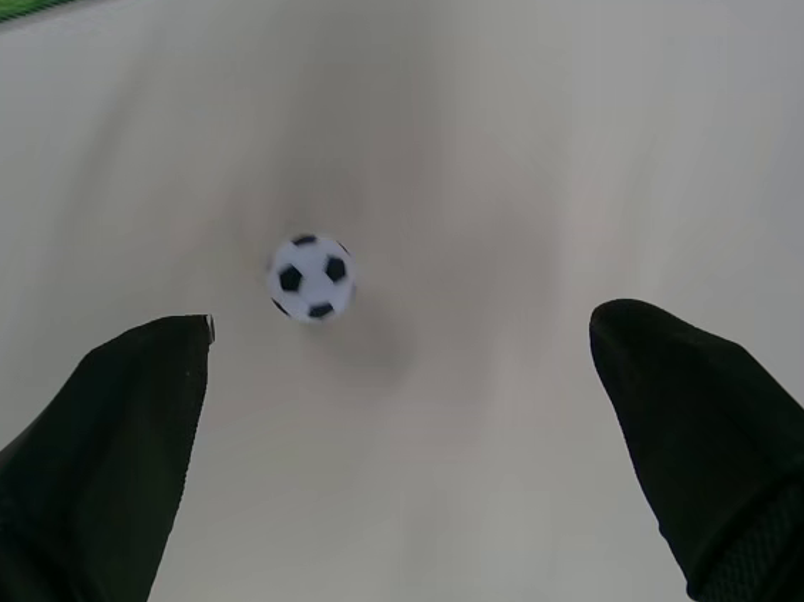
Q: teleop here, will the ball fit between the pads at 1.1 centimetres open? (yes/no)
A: no
